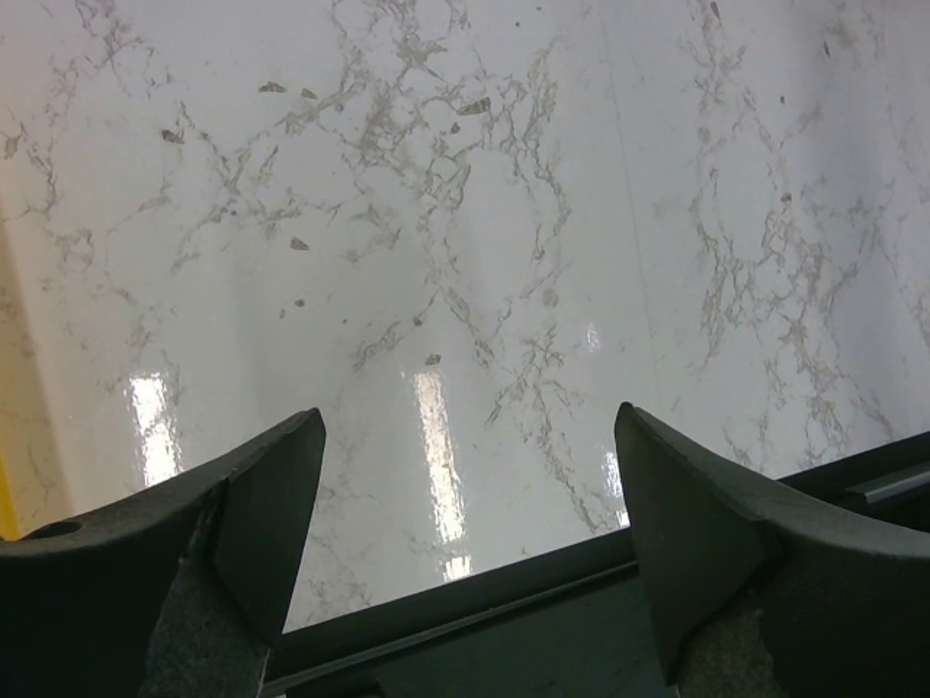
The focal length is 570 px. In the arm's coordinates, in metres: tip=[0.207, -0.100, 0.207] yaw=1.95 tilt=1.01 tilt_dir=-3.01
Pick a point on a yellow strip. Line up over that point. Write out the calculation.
Yellow strip: pixel (7, 515)
Spot straight below the gripper: (347, 410)
Error right in the picture ≈ -0.161 m
Error up in the picture ≈ -0.048 m
Picture right, in the arm's axes = (cos(yaw), sin(yaw)) = (cos(1.95), sin(1.95)) = (-0.370, 0.929)
Picture up, in the arm's axes = (-sin(yaw), cos(yaw)) = (-0.929, -0.370)
Move = error right × picture right + error up × picture up = -0.161 × (-0.370, 0.929) + (-0.048) × (-0.929, -0.370) = (0.104, -0.132) m
New position = tip + move = (0.207, -0.100) + (0.104, -0.132) = (0.311, -0.232) m
Distance to move = √(0.104² + (-0.132)²) = 0.168 m
Lined up before the move (within 0.02 m)? 0.168 ≥ 0.02, so no
